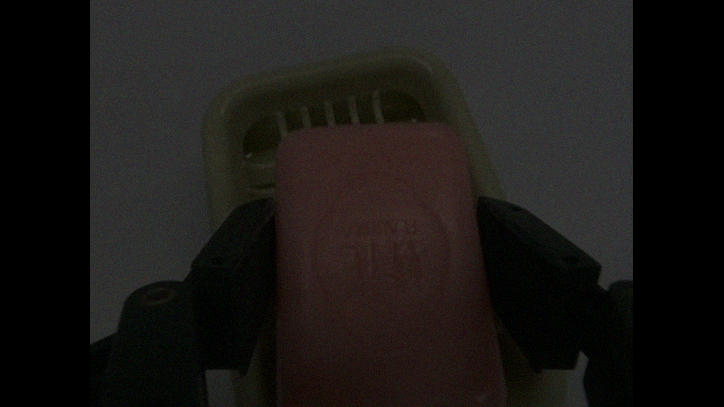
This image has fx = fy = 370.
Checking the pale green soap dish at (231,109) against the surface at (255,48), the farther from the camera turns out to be the surface at (255,48).
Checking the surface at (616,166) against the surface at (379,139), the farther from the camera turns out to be the surface at (616,166).
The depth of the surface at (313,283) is 3 inches.
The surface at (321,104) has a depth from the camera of 5 inches.
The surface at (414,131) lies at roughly 4 inches from the camera.
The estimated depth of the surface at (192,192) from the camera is 5 inches.
